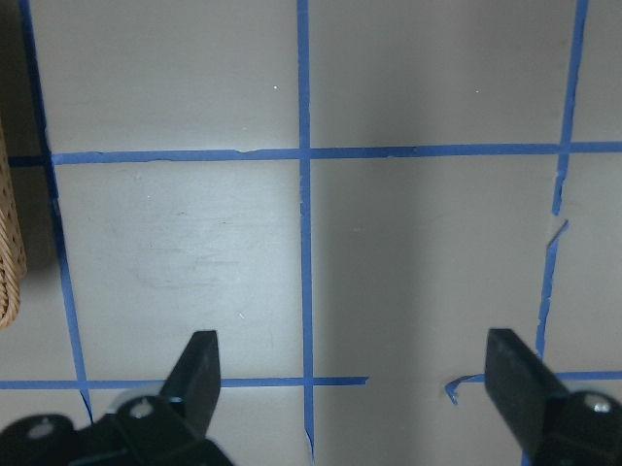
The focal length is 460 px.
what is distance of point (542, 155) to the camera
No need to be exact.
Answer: 16 in.
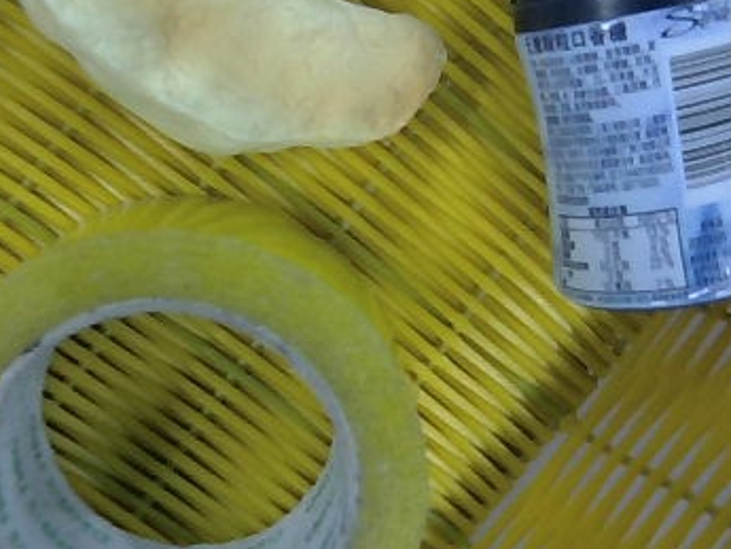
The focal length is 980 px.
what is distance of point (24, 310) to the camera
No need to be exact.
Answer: 8 in.
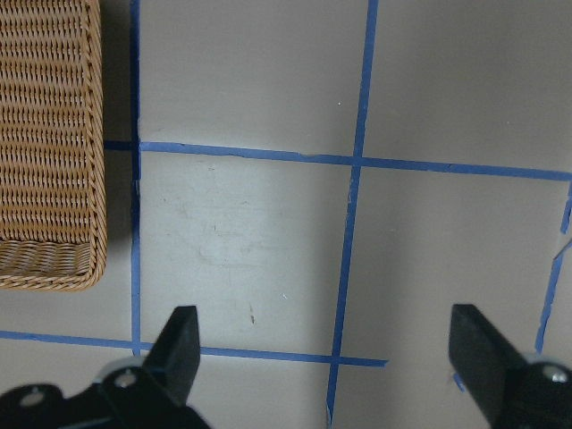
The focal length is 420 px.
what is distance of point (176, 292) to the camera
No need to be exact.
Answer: 19 in.
